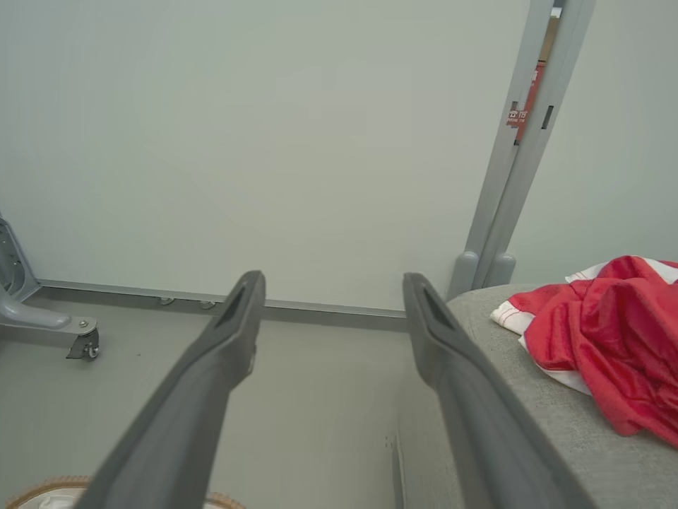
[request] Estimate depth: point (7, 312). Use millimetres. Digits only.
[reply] 635
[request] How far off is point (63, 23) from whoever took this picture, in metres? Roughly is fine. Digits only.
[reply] 0.49
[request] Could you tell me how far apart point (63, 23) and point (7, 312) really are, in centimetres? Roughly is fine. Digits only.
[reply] 55
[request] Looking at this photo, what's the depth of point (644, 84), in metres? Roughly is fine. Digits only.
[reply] 0.51
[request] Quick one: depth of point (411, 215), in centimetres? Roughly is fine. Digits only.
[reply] 64
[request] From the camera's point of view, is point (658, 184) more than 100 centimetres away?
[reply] No
